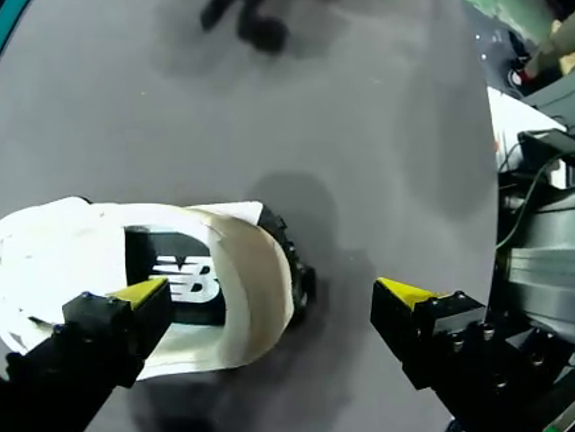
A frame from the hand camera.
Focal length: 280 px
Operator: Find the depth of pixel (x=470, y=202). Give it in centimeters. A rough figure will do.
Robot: 23
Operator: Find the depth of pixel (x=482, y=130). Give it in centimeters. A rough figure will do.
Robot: 24
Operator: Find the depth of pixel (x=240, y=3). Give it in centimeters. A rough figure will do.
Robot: 21
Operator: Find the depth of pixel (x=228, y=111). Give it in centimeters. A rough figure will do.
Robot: 21
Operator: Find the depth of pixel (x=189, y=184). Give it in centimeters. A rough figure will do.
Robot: 20
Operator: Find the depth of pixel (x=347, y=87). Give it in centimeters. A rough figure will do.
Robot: 22
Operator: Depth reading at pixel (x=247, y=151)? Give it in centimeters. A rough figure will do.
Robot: 21
